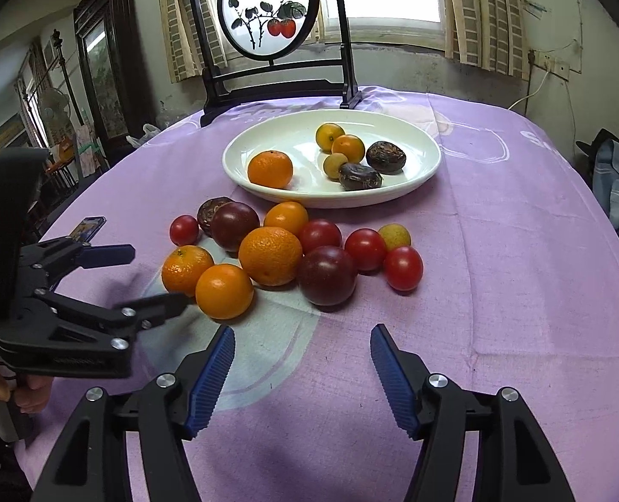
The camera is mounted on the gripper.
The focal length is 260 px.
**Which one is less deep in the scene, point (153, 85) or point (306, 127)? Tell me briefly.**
Going with point (306, 127).

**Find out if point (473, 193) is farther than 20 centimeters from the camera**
yes

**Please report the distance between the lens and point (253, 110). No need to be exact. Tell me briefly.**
53 centimeters or so.

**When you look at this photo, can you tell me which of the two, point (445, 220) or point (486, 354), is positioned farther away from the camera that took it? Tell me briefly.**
It's point (445, 220).

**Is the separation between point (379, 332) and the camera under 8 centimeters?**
no

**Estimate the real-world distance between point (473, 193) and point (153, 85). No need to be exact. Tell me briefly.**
Roughly 181 centimeters.

